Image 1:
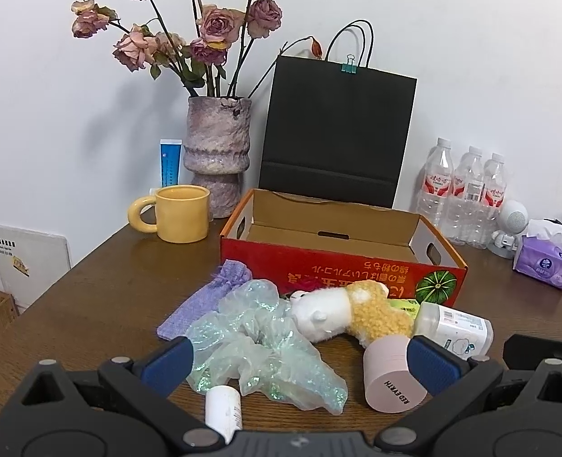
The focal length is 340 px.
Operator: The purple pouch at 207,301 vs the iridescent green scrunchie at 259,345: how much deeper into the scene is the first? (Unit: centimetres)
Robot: 9.4 centimetres
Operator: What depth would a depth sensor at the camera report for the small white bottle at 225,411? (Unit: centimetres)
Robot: 22.1 centimetres
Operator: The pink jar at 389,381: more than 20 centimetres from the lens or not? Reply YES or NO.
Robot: YES
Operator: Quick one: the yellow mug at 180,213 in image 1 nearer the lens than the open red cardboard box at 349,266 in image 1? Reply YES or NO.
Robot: NO
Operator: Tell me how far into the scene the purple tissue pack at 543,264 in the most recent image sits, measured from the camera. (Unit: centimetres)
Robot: 54.1 centimetres
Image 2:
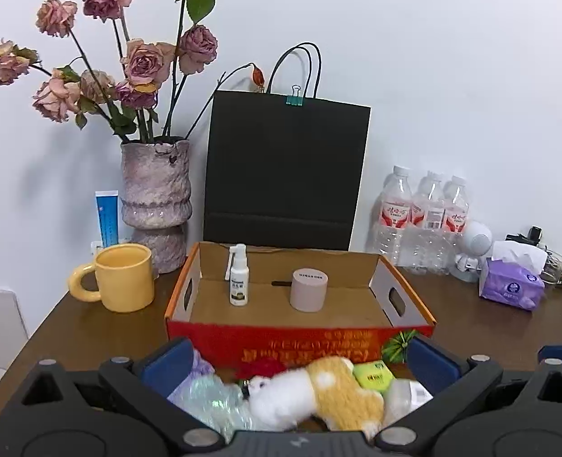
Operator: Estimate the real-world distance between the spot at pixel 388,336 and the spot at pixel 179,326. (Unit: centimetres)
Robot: 24.4 centimetres
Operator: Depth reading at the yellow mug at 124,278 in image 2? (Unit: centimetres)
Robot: 45.0 centimetres
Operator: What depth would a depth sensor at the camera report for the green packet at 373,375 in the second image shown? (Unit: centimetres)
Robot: 35.7 centimetres
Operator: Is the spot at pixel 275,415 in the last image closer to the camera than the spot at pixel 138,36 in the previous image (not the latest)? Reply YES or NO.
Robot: YES
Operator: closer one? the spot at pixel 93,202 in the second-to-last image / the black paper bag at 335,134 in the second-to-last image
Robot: the black paper bag at 335,134 in the second-to-last image
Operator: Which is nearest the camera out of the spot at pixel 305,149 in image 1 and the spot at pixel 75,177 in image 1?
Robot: the spot at pixel 305,149 in image 1
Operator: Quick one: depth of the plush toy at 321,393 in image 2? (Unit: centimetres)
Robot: 29.6 centimetres
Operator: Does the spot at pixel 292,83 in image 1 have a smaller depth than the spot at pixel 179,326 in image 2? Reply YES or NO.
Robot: NO
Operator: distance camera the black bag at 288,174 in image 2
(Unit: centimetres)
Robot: 53.9 centimetres
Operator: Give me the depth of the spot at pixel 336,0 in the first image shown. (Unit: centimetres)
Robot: 58.5 centimetres
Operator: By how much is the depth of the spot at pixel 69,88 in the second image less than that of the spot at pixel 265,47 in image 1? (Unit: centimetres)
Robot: 27.0 centimetres
